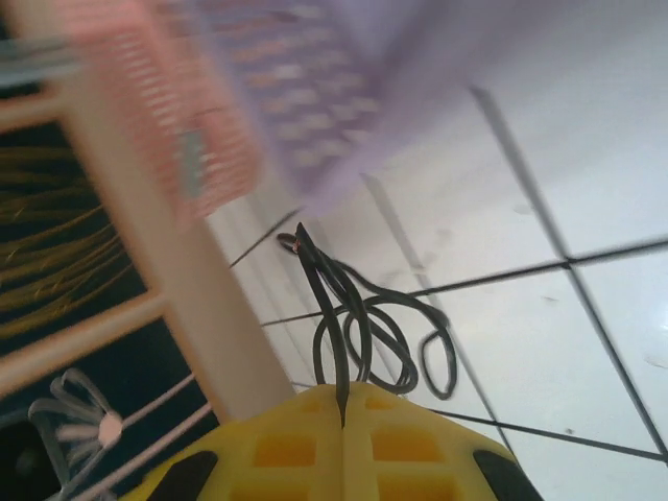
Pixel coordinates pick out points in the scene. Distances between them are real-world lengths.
The Euclidean distance from point (420, 19) to point (412, 166) measures 7.5 centimeters.
The depth of point (420, 19) is 18.6 centimeters.
Of point (379, 268) and point (568, 225), the lower depth value goes to point (568, 225).
The camera is separated from point (412, 166) by 23.4 centimeters.
Comparing point (582, 459) with point (93, 386), the object at greater depth is point (93, 386).
From where the picture was taken, point (587, 30) is about 14.1 centimeters away.
